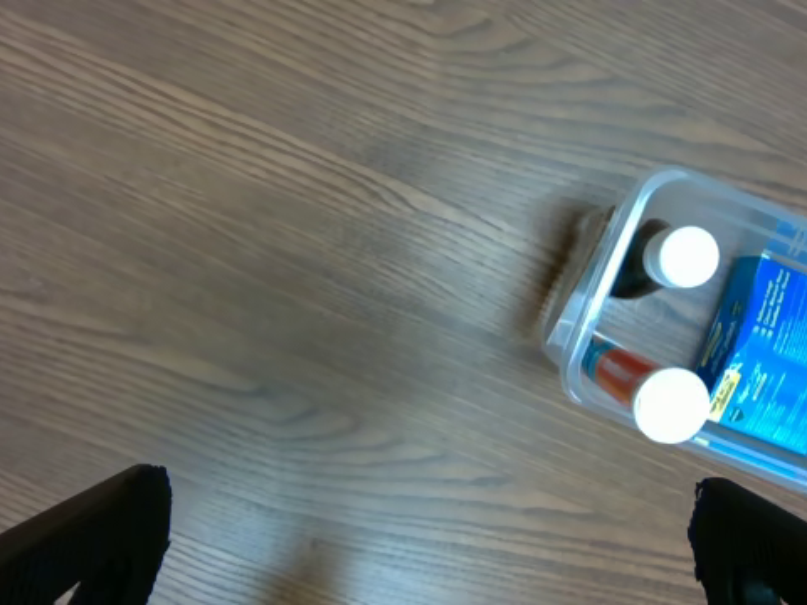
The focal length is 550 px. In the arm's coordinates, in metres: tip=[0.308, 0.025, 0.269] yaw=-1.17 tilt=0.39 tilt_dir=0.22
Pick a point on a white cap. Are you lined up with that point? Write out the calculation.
White cap: pixel (683, 249)
Spot straight below the gripper: (396, 325)
Error right in the picture ≈ 0.134 m
Error up in the picture ≈ 0.050 m
Picture right, in the arm's axes = (cos(yaw), sin(yaw)) = (cos(-1.17), sin(-1.17)) = (0.390, -0.921)
Picture up, in the arm's axes = (-sin(yaw), cos(yaw)) = (0.921, 0.390)
Move = error right × picture right + error up × picture up = 0.134 × (0.390, -0.921) + 0.050 × (0.921, 0.390) = (0.098, -0.104) m
New position = tip + move = (0.308, 0.025) + (0.098, -0.104) = (0.406, -0.079) m
Distance to move = √(0.098² + (-0.104)²) = 0.143 m
Lined up (within 0.02 m)? 0.143 ≥ 0.02, so no
